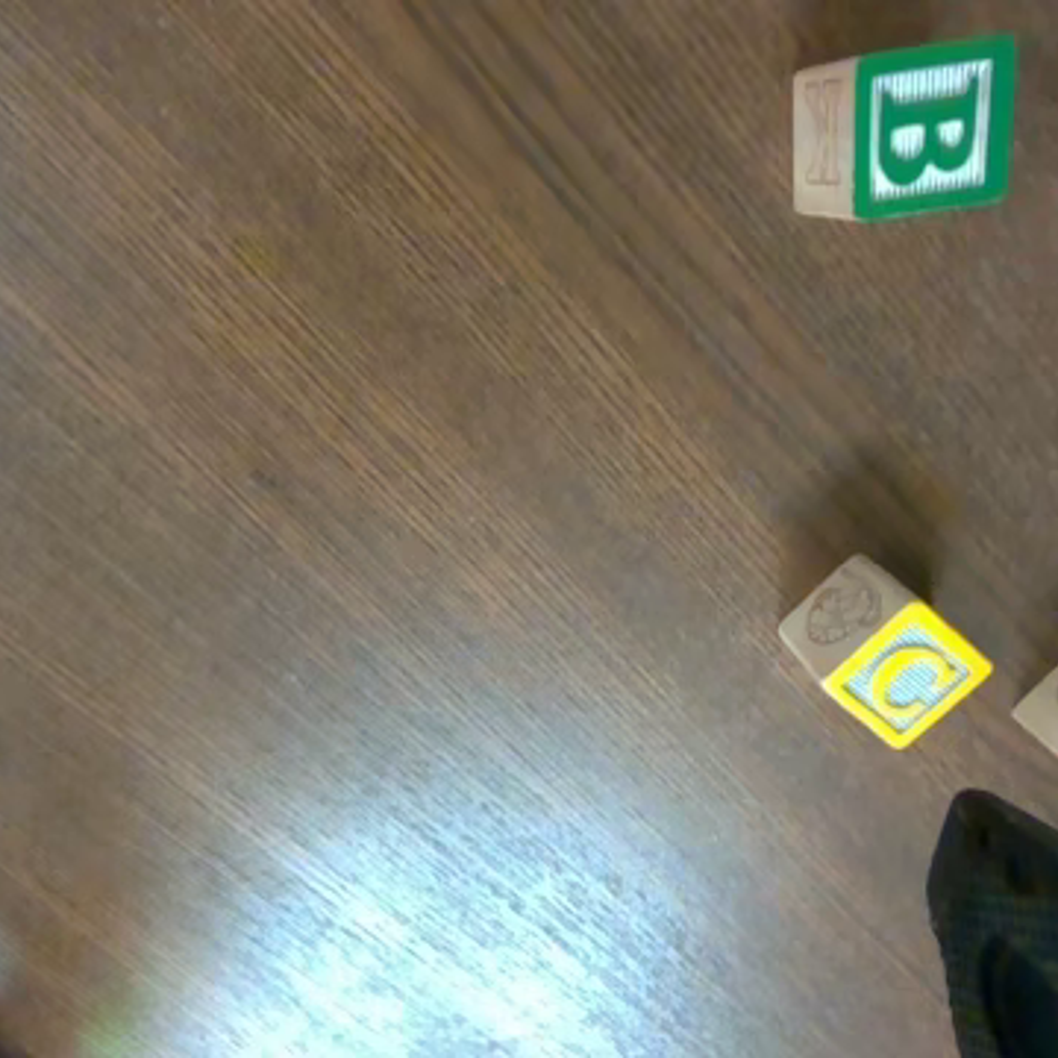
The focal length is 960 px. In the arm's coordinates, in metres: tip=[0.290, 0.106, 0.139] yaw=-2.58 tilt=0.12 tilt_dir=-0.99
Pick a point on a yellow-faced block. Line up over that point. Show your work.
Yellow-faced block: pixel (915, 671)
Going straight down, the gripper lands at: (403, 468)
Gap right in the picture ≈ 0.121 m
Gap up in the picture ≈ -0.041 m
Picture right, in the arm's axes = (cos(yaw), sin(yaw)) = (cos(-2.58), sin(-2.58)) = (-0.846, -0.533)
Picture up, in the arm's axes = (-sin(yaw), cos(yaw)) = (0.533, -0.846)
Move = gap right × picture right + gap up × picture up = 0.121 × (-0.846, -0.533) + (-0.041) × (0.533, -0.846) = (-0.124, -0.030) m
New position = tip + move = (0.290, 0.106) + (-0.124, -0.030) = (0.166, 0.076) m
Distance to move = √((-0.124)² + (-0.030)²) = 0.128 m
Lined up before the move (within 0.02 m)? 0.128 ≥ 0.02, so no
